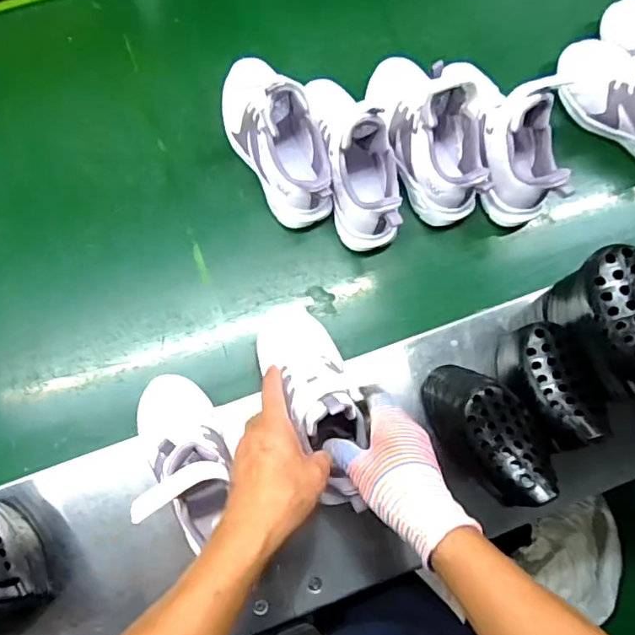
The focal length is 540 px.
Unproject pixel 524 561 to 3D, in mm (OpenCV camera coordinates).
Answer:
(445, 529, 1163)

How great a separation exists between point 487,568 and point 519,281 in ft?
1.338

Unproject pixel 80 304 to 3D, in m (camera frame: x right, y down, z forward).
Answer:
(-0.279, -0.014, 0.610)

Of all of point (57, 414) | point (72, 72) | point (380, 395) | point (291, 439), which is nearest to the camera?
point (291, 439)

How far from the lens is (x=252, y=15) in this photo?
0.707 metres

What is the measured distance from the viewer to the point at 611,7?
0.753 m

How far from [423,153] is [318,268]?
0.574 feet

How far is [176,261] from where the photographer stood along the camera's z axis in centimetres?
62.9

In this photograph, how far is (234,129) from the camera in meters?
0.648

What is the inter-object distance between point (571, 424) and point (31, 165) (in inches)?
25.41

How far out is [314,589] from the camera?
1.803ft

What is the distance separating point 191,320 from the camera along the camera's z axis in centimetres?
61.6

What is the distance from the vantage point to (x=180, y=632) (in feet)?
1.065

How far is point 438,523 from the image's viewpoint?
0.412 meters

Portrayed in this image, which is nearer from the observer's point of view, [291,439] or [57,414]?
[291,439]

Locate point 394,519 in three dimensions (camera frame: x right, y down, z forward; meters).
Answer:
(0.061, 0.164, 0.428)

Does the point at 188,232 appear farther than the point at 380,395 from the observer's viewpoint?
Yes

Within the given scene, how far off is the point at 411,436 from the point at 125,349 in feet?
1.113

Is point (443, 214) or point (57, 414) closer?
point (57, 414)

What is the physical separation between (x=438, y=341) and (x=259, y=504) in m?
0.313

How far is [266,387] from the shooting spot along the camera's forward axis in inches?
19.50

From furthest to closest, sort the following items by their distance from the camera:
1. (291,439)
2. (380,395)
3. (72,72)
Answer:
1. (72,72)
2. (380,395)
3. (291,439)

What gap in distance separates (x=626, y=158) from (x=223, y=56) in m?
0.536
